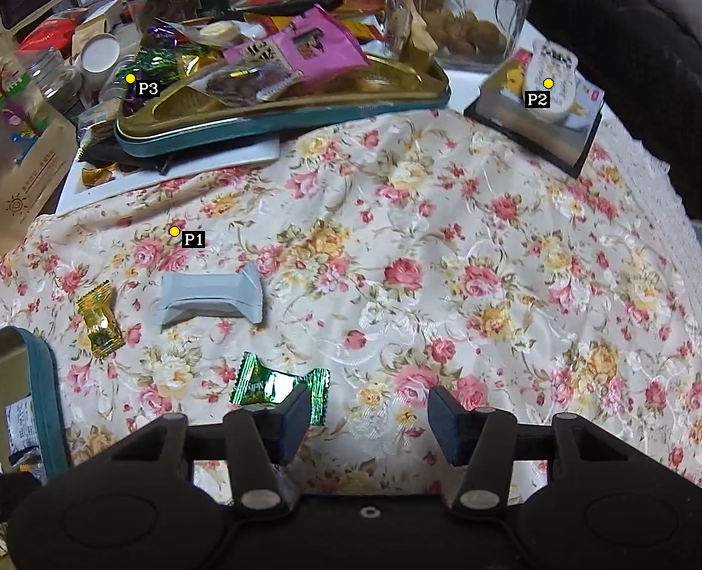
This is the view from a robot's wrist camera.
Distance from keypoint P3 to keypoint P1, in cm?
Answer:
16.0
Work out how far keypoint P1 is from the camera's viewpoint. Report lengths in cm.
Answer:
27.4
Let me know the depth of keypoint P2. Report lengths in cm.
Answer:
26.3
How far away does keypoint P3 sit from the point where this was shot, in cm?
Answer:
25.9
